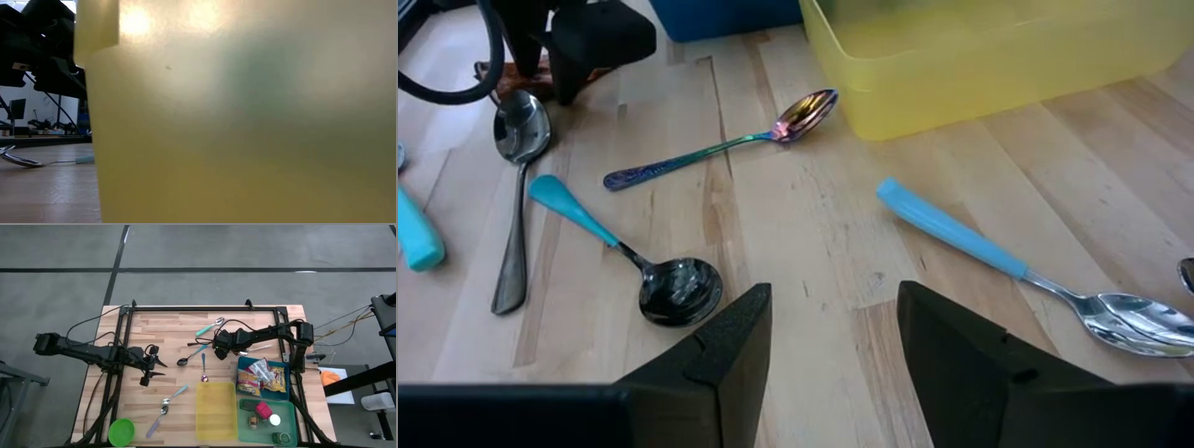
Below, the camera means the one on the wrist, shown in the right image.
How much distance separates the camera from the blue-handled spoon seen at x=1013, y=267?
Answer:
20.1 cm.
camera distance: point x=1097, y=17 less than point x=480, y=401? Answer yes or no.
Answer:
No.
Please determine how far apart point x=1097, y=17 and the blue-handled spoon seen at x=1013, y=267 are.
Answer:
16.0 cm.
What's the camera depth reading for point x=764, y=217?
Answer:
25.0 cm.
